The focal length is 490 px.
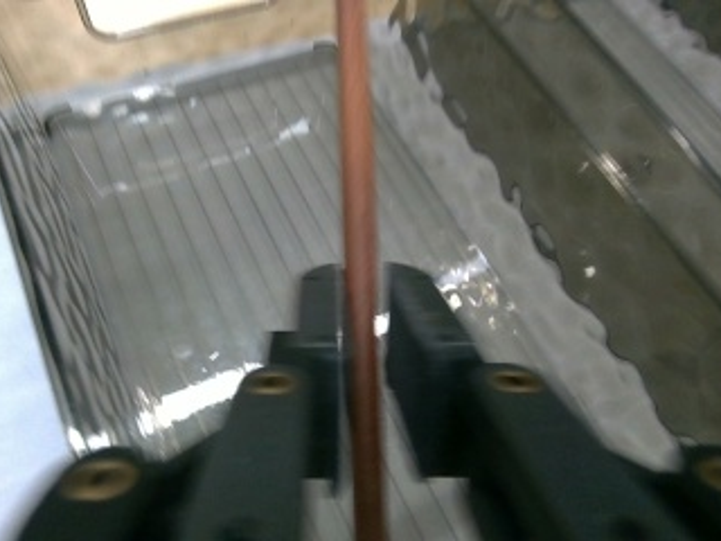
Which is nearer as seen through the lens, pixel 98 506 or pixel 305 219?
pixel 98 506

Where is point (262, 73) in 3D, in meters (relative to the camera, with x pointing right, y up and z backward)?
(-0.049, 0.097, -0.238)

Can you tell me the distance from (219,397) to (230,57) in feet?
0.53

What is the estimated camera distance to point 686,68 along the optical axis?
0.962 feet

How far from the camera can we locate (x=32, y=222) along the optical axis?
0.12 m

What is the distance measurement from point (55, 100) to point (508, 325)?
0.22 m

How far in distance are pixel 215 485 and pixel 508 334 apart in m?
0.17

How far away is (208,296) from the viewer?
0.18 m

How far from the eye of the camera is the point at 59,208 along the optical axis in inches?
6.63

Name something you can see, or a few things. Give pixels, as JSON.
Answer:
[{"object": "thin brown chopstick", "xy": [361, 170]}]

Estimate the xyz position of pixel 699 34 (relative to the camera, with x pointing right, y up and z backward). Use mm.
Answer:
(186, 130, -284)

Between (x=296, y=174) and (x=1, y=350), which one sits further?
(x=296, y=174)

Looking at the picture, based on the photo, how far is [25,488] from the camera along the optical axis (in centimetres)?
14.4

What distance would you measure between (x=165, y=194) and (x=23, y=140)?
5.6cm

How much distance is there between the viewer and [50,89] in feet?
0.66

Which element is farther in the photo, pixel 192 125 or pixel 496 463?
pixel 192 125

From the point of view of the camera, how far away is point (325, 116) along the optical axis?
23.3 centimetres

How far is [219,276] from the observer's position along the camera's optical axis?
18.7 cm
